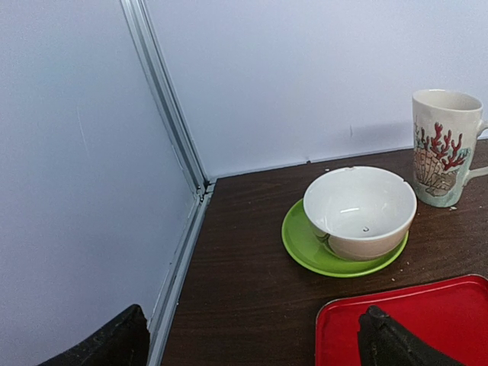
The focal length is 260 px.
Of the dark red tray at 444,313 and the seashell mug, which would the gripper's fingertips have to travel a shorter distance to reach? the dark red tray
In what sideways direction, relative to this photo, does the green saucer at 303,247 have to be moved to line up with the gripper? left
From where the camera sits, is the green saucer at 303,247 farther or closer than the dark red tray at 444,313? farther
